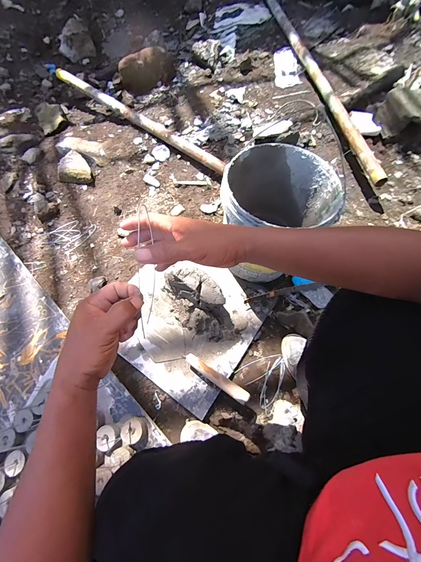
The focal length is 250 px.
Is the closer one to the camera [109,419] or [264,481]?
[264,481]

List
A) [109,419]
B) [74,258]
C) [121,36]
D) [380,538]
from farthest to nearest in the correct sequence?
[121,36], [74,258], [109,419], [380,538]

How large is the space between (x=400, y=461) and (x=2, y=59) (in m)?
2.292

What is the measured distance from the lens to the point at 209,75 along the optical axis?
4.084ft

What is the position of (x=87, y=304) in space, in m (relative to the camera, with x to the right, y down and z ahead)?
(-0.153, 0.029, 0.313)

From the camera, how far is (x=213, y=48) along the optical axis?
1223mm

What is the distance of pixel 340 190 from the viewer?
2.060 feet

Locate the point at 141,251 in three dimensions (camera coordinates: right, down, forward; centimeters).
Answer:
(-7.6, -3.2, 27.4)

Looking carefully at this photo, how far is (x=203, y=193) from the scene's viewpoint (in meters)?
1.027

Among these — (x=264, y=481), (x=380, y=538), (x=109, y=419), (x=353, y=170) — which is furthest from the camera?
(x=353, y=170)

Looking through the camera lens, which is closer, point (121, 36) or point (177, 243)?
point (177, 243)

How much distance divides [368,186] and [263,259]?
3.133ft

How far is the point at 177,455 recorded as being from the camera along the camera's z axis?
0.347 meters

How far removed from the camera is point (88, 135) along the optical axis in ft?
3.849

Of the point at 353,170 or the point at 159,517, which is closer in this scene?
the point at 159,517

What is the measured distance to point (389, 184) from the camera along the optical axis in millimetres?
1020

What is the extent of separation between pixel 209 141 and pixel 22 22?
1.437 meters

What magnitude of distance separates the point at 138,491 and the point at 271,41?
190.5cm

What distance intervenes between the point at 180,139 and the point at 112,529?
1.197 metres

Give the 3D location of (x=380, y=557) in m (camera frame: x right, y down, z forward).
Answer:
(0.160, 0.260, 0.237)

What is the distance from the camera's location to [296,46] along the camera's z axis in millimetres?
1223

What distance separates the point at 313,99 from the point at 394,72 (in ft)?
1.166

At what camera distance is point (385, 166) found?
3.498 feet
